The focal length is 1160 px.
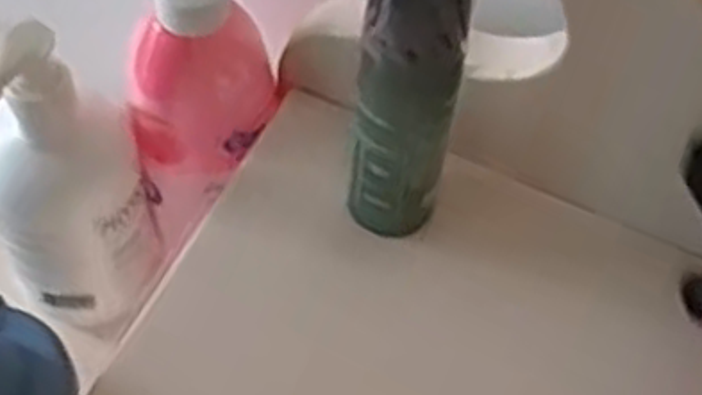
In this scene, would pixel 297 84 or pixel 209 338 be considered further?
pixel 297 84

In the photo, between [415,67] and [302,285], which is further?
[302,285]

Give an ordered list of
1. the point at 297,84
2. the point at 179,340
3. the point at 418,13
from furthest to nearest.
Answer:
the point at 297,84 → the point at 179,340 → the point at 418,13

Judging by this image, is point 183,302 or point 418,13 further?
point 183,302

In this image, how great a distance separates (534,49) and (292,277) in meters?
0.133

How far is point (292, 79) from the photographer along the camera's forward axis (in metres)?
0.512

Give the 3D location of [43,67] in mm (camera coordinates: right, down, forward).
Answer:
(-116, -49, 443)

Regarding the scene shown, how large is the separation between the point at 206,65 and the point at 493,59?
0.119 m

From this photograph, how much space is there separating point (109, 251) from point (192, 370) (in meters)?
0.097

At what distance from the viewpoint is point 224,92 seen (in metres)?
0.488

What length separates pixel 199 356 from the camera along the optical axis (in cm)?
45.8

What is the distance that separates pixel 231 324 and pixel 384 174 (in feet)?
0.296

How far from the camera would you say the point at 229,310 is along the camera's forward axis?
18.37 inches

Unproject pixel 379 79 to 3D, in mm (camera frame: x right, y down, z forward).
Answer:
(10, -40, 393)

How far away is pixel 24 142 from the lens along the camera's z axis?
0.483 meters

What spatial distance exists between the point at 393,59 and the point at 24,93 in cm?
15.7

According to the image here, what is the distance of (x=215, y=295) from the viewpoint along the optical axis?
0.467 meters

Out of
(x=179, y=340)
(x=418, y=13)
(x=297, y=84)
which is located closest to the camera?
(x=418, y=13)

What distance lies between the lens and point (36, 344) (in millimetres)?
435

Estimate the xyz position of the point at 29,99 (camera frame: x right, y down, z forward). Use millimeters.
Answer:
(-124, -38, 454)

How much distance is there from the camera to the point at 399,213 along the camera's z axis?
455 millimetres

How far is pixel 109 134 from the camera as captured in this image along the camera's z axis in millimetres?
481

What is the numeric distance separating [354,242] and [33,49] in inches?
5.72
